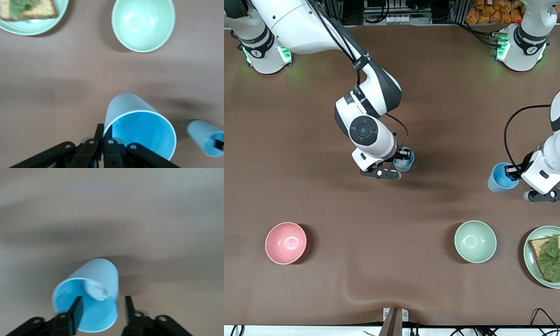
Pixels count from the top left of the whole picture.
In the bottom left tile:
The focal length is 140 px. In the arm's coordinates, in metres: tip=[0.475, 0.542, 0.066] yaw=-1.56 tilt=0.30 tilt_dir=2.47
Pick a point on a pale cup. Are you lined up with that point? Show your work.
Pale cup: at (89, 302)
Spot straight below the gripper: (108, 289)
Gap right in the image ≈ -0.025 m
Gap up in the image ≈ -0.017 m
Image right, in the arm's axes = (cos(yaw), sin(yaw)) = (cos(-1.56), sin(-1.56)) = (0.011, -1.000)
Image up, in the arm's axes = (-sin(yaw), cos(yaw)) = (1.000, 0.011)
Move = gap right · image right + gap up · image up = -0.025 · (0.011, -1.000) + (-0.017) · (1.000, 0.011) = (-0.017, 0.025) m
Target = tip + move = (0.475, 0.542) + (-0.017, 0.025) = (0.458, 0.567) m
Distance to move = √((-0.017)² + 0.025²) = 0.030 m
Lined up (within 0.02 m)? 0.030 ≥ 0.02, so no
